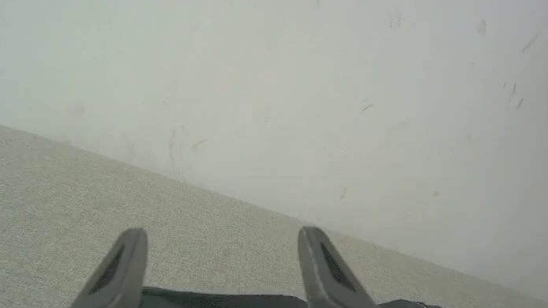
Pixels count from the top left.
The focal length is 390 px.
The camera's distance to the spot at (469, 260) comes out to 25.4 in.
The camera's distance to the spot at (118, 65) comes out to 19.8 in.
The camera's distance to the spot at (179, 148) comes out to 21.9 in.
The camera's distance to the spot at (434, 210) comes out to 23.8 in.
The camera's distance to the spot at (458, 193) comes out to 23.3 in.
